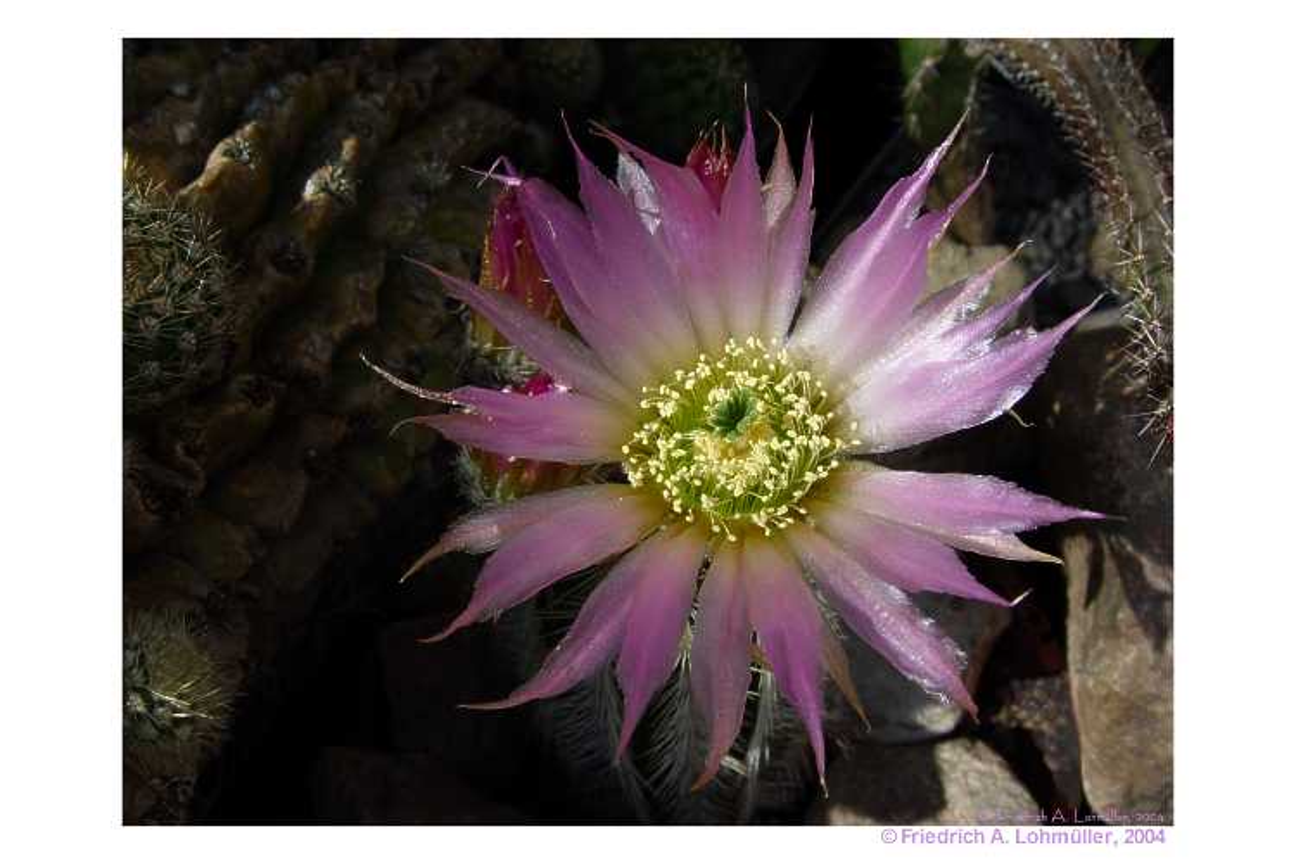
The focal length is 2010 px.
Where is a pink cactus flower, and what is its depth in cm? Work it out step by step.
Position in the image: (743, 434)
Edges: (702, 154), (821, 776)
Span in the image = √((821 - 702)² + (776 - 154)²) = 633 px
True span ≈ 8.4 cm
Distance = focal length · true span / span in the image = 2010 · 8.4 / 633 = 26.7 cm
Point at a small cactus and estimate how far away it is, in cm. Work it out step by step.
Position in the image: (168, 294)
Edges: (135, 163), (175, 398)
Span in the image = √((175 - 135)² + (398 - 163)²) = 238 px
True span ≈ 3.4 cm
Distance = focal length · true span / span in the image = 2010 · 3.4 / 238 = 28.7 cm
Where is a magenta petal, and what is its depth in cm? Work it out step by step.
Position in the image: (949, 389)
Edges: (857, 427), (1091, 308)
Span in the image = √((1091 - 857)² + (427 - 308)²) = 263 px
True span ≈ 3.4 cm
Distance = focal length · true span / span in the image = 2010 · 3.4 / 263 = 26.0 cm
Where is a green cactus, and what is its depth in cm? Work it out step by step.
Position in the image: (1120, 189)
Edges: (1072, 40), (1168, 438)
Span in the image = √((1168 - 1072)² + (438 - 40)²) = 409 px
True span ≈ 6.9 cm
Distance = focal length · true span / span in the image = 2010 · 6.9 / 409 = 33.9 cm
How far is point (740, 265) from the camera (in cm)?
27.1
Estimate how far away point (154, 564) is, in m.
0.30
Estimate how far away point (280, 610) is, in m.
0.32
